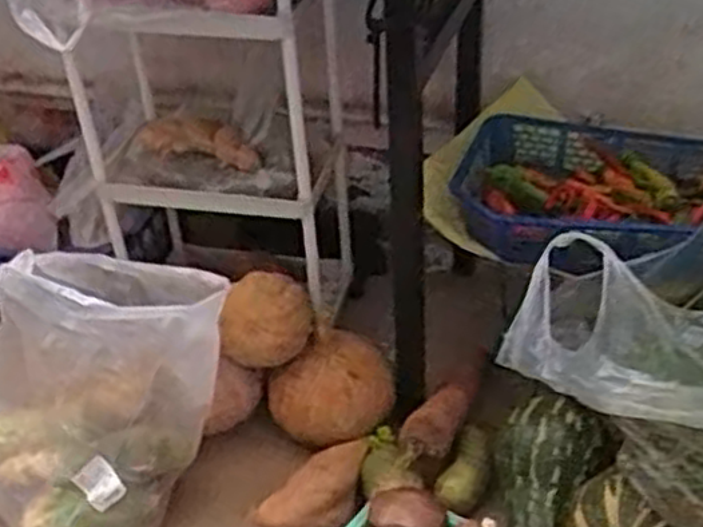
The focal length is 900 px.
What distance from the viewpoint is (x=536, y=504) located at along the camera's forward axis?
92.8 cm

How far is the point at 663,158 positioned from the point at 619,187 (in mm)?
90

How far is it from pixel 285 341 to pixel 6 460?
34.2 cm

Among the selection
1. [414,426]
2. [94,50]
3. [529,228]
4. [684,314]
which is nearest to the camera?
[684,314]

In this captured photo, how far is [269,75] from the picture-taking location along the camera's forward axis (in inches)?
48.69

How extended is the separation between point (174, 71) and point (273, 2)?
0.507 meters

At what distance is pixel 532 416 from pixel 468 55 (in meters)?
0.464

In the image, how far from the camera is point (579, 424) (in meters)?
0.960

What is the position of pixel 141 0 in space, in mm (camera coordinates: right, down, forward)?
(-218, -272, 924)

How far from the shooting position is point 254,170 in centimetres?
106.3

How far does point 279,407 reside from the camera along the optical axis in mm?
1079

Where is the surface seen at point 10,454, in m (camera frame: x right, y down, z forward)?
(-0.386, 0.215, 1.016)

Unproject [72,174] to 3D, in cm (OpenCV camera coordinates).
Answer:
(-39.6, -12.6, 127.3)

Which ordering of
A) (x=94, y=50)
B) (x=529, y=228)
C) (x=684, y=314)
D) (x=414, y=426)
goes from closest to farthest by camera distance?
(x=684, y=314) → (x=529, y=228) → (x=414, y=426) → (x=94, y=50)

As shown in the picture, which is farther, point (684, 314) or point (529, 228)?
point (529, 228)

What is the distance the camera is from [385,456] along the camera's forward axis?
103.6cm

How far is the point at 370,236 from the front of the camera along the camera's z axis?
142.3cm

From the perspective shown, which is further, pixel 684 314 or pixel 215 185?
pixel 215 185

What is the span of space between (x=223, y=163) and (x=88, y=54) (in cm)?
29.1

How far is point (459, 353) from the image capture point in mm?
1218

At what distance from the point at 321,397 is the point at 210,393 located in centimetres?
13.3

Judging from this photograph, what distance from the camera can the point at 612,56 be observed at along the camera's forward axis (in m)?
1.124

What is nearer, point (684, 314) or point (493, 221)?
point (684, 314)
